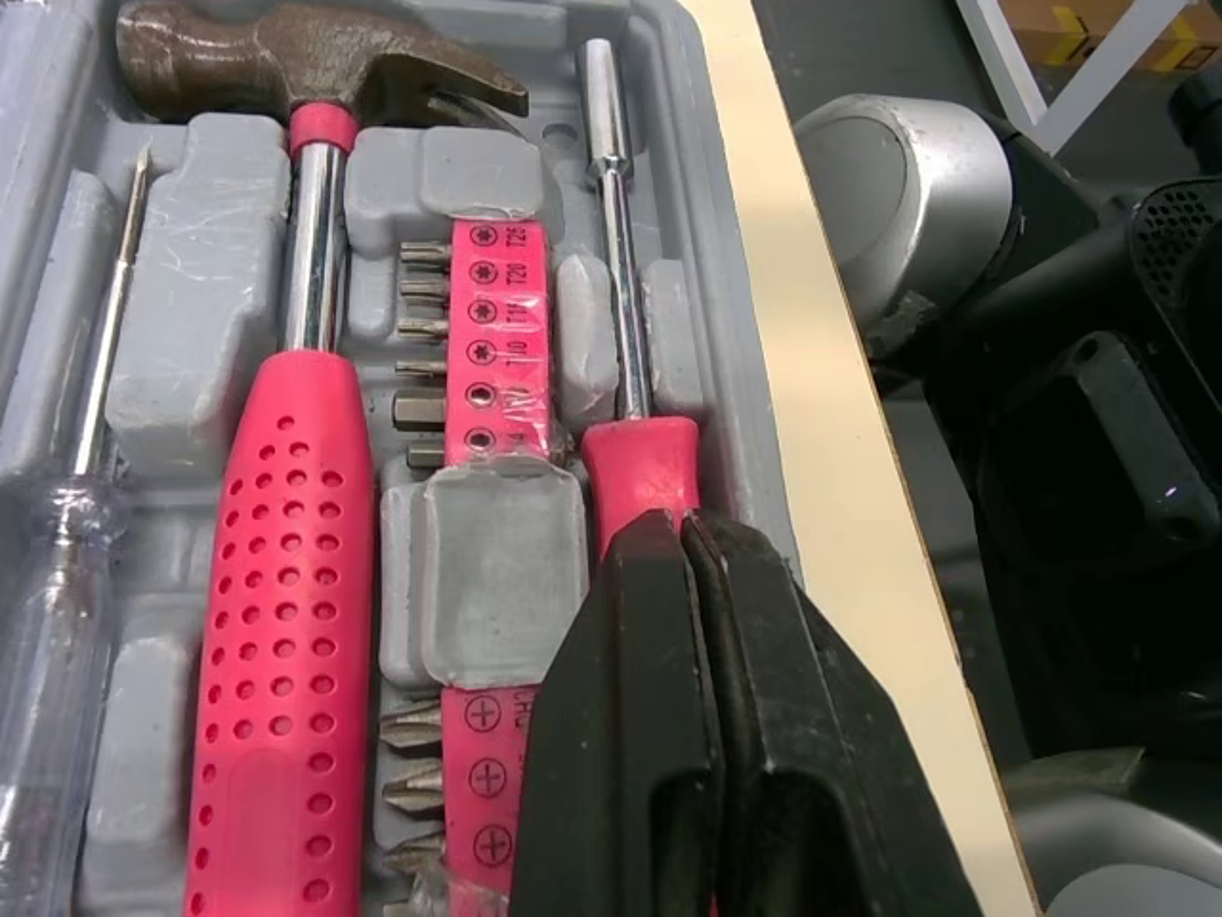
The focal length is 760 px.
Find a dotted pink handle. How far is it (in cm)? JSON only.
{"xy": [277, 782], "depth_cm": 8.5}
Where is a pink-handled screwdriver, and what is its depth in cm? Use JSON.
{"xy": [638, 457], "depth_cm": 10.6}
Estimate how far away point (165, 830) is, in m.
0.086
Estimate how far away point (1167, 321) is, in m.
0.173
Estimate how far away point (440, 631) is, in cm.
9.4
